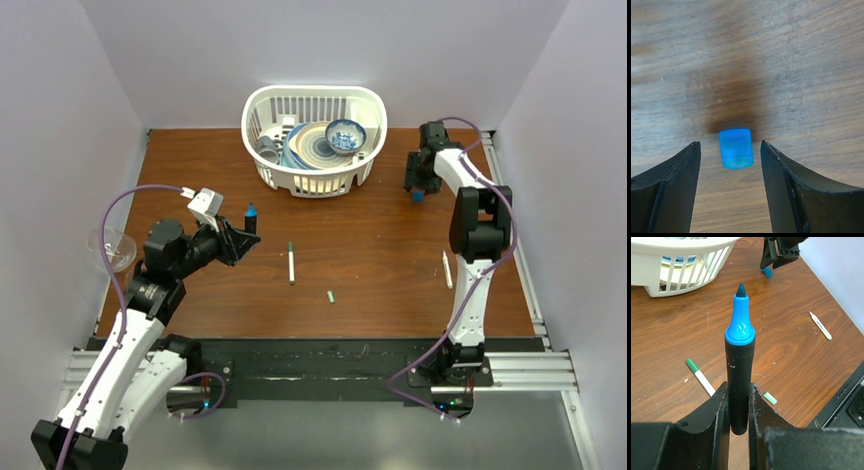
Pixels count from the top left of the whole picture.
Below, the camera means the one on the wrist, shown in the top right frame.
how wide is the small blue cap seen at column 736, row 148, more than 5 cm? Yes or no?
No.
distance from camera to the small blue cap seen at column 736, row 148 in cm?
Roughly 15 cm.
